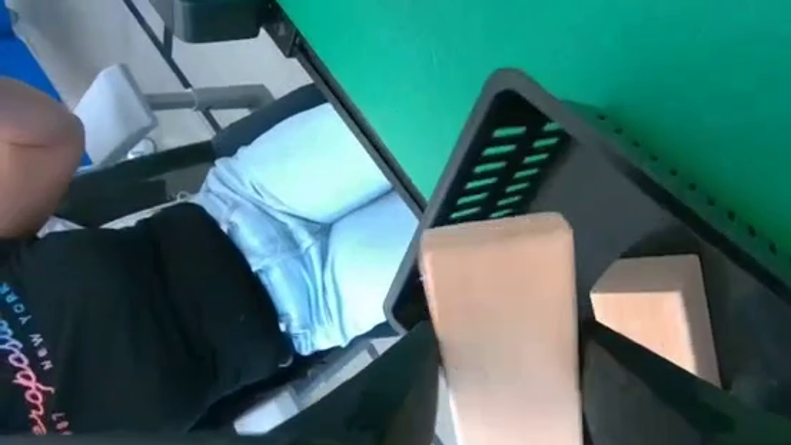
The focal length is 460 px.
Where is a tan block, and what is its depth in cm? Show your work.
Position in the image: (504, 336)
Opposite edges: (445, 369), (576, 362)
Span in pixels = sqrt((576 - 445)^2 + (369 - 362)^2) = 131 px
Real span ≈ 2.7 cm
Distance = focal length * real span / span in pixels = 460 * 2.7 / 131 = 9.5 cm
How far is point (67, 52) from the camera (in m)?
2.74
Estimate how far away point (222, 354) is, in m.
0.60
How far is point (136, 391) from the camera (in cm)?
50.8
